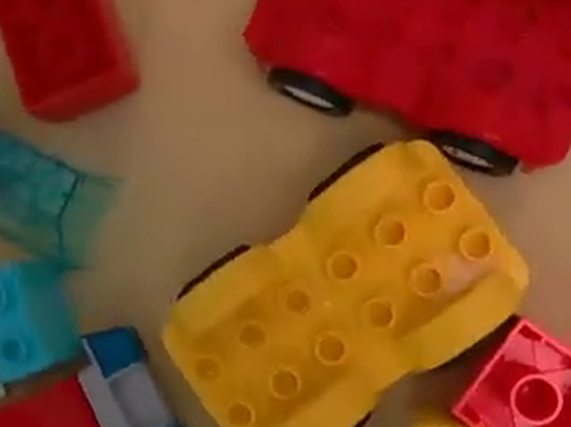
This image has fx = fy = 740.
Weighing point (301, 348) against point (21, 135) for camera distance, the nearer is point (301, 348).
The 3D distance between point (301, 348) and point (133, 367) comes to 5 cm.
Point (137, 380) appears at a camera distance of 22 cm.
